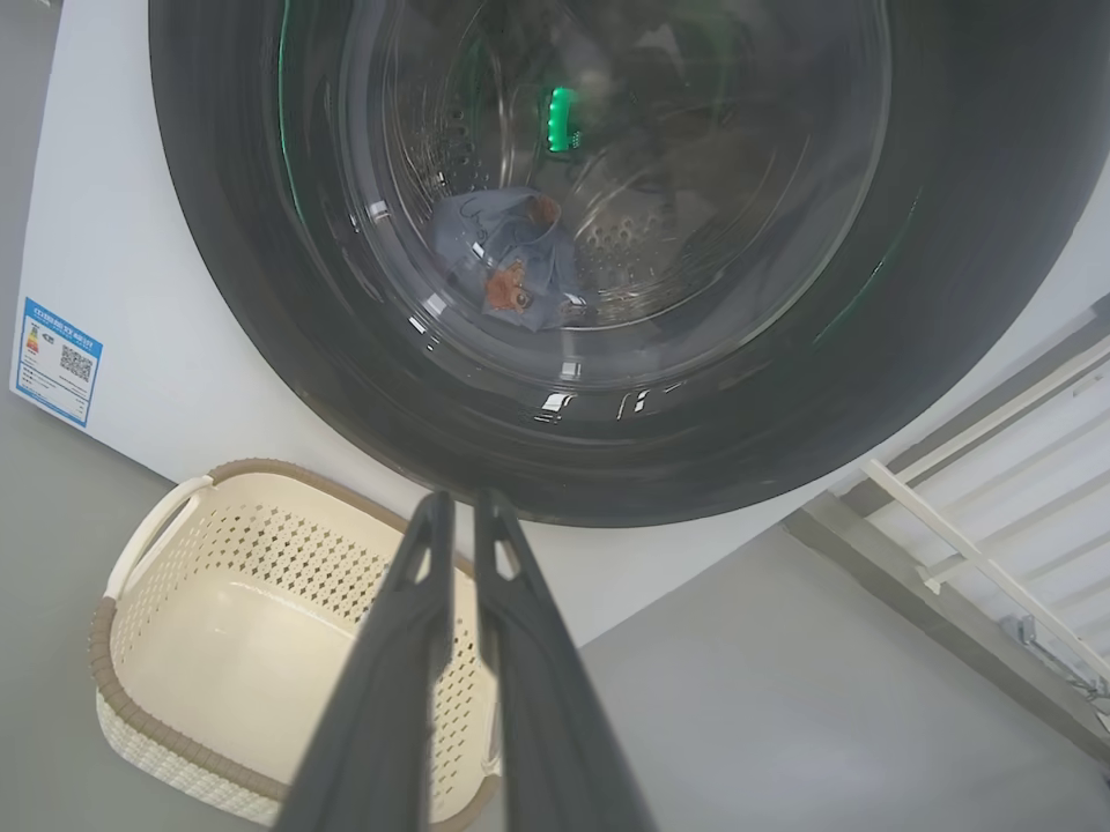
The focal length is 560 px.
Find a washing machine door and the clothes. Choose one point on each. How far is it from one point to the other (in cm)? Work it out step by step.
Washing machine door: at (226, 290), depth ~ 36.4 cm
Clothes: at (503, 261), depth ~ 45.4 cm
Difference in the image plane ~ 19.1 cm
Depth difference = 45.4 - 36.4 = 9.0 cm
Distance = sqrt(difference in the image plane**2 + depth difference**2) = sqrt(19.1**2 + 9.0**2) = 21.1 cm
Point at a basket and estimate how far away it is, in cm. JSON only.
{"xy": [157, 544], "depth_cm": 37.9}
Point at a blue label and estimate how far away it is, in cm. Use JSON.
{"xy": [56, 363], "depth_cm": 46.7}
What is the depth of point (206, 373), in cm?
44.8
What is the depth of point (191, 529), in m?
0.438
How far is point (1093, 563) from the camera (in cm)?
151.5
